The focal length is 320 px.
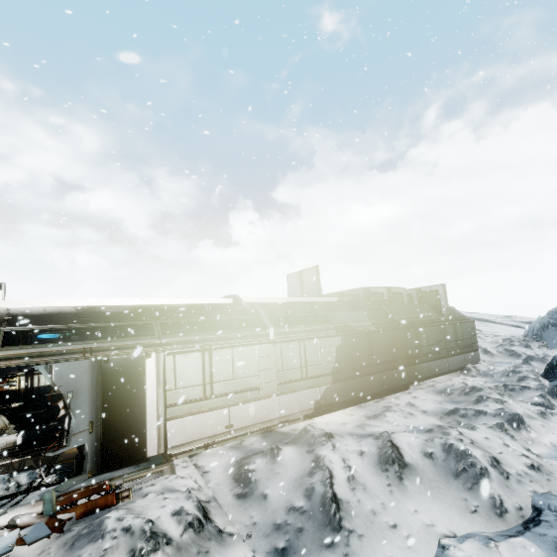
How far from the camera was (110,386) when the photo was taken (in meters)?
8.29

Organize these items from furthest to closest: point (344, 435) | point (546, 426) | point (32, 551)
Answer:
point (546, 426), point (344, 435), point (32, 551)

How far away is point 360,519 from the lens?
19.7 feet

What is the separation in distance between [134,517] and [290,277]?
18.0 metres

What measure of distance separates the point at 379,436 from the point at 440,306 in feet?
40.0

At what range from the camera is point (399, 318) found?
47.2 ft

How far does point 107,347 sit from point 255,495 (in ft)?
17.4

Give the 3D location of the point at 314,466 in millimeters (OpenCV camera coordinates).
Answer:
(864, 4464, 7361)

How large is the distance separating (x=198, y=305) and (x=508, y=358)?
21.1m

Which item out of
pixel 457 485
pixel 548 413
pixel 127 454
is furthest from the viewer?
pixel 548 413

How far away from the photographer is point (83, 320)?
10006 millimetres

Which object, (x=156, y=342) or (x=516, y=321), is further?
(x=516, y=321)

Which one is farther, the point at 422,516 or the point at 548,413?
the point at 548,413

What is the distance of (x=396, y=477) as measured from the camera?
7133mm

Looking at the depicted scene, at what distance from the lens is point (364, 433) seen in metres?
9.36

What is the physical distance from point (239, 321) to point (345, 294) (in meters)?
7.47

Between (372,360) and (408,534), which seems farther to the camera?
(372,360)

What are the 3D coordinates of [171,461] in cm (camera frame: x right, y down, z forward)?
(-267, 465, 805)

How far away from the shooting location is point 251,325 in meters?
12.5

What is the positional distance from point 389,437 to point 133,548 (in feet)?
20.6

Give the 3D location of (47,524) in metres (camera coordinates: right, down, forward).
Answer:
(-4.12, 4.44, 5.80)

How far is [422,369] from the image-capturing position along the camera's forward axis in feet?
49.9

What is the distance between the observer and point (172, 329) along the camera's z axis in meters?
16.5
